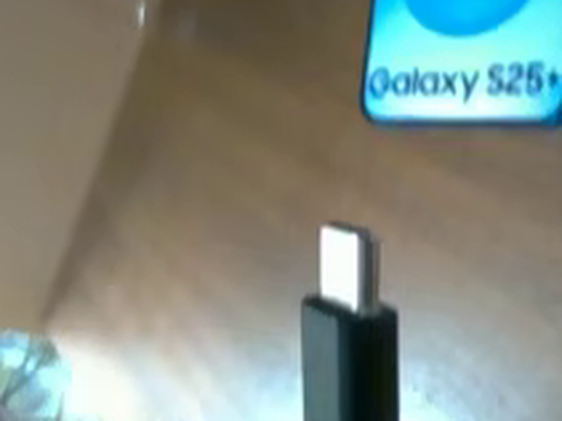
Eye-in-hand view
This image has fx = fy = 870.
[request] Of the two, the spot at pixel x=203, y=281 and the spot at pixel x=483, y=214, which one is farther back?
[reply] spot at pixel x=203, y=281
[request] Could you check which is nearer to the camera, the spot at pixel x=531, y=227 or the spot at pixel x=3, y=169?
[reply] spot at pixel x=531, y=227
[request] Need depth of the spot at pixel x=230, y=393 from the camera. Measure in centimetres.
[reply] 69.4
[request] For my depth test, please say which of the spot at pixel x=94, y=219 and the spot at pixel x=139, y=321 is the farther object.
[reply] spot at pixel x=94, y=219
